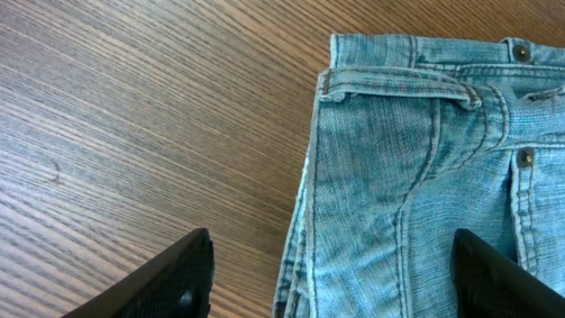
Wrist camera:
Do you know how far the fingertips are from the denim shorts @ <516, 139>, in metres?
0.136 m

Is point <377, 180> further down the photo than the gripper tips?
no

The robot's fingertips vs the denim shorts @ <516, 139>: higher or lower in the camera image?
lower

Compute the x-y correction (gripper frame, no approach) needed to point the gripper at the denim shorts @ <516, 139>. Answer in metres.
right by 0.095 m; down by 0.021 m

